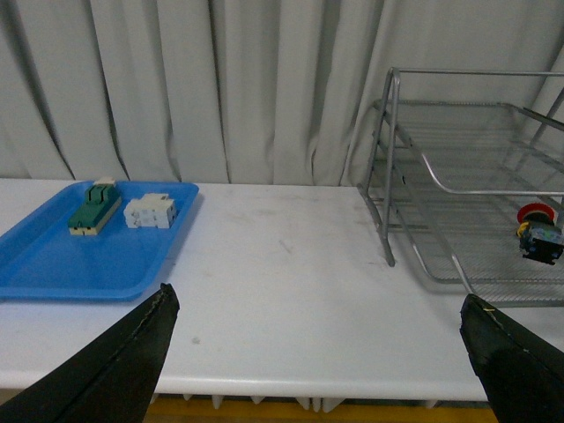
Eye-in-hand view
Aligning the TCP with the button near (538, 233) requires a shift to the right.
The approach-axis offset between the TCP and the button near (538, 233) is 25.3 centimeters.
